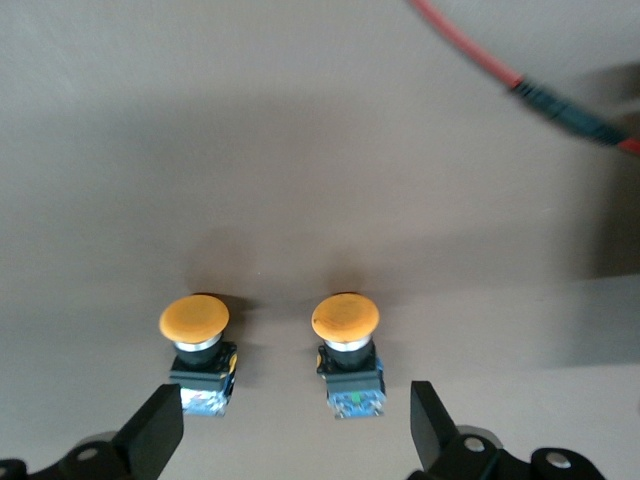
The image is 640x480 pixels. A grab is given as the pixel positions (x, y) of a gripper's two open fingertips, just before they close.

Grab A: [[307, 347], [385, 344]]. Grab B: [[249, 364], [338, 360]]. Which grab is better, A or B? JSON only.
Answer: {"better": "A", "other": "finger_hits_object"}

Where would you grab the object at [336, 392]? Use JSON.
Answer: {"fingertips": [[300, 351], [392, 344]]}

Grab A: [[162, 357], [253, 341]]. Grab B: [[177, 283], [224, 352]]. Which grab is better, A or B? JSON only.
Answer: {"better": "A", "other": "finger_hits_object"}

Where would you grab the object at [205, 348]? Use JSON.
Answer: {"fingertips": [[163, 346], [253, 349]]}

